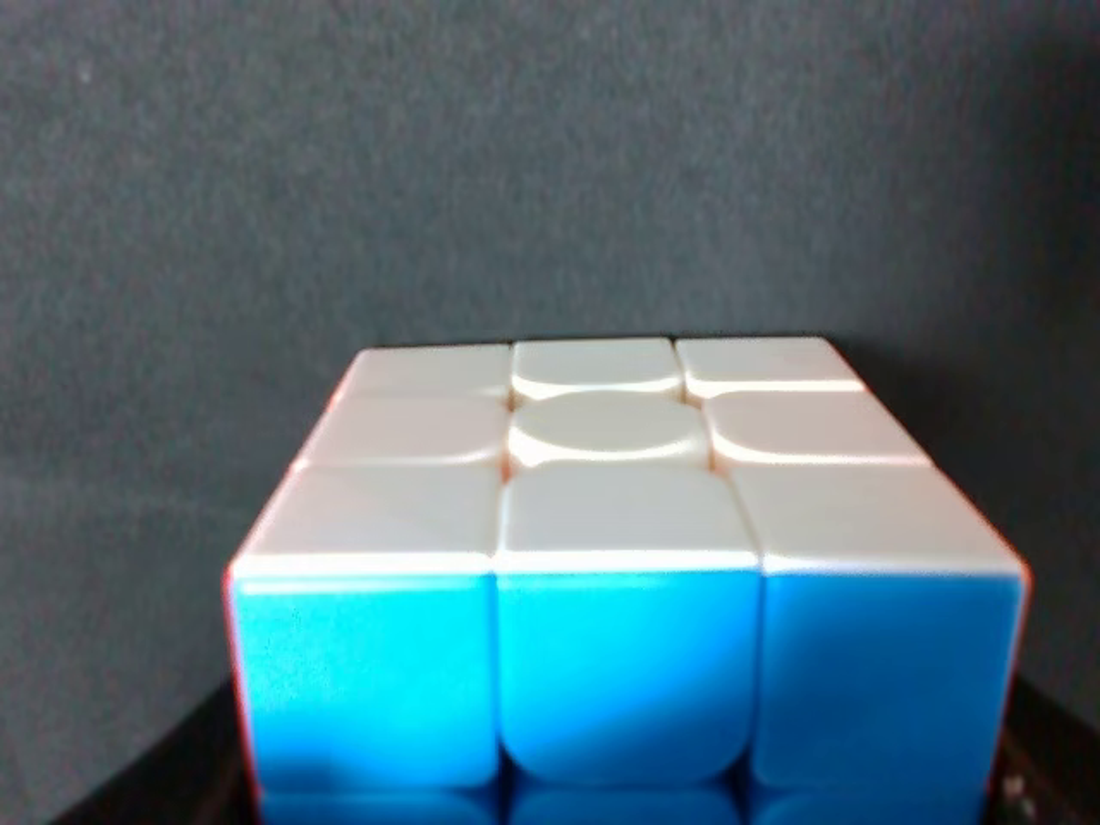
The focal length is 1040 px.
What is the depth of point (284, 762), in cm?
8.1
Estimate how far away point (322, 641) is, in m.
0.078
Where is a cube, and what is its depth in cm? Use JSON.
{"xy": [628, 566], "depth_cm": 7.6}
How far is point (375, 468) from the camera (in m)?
0.092
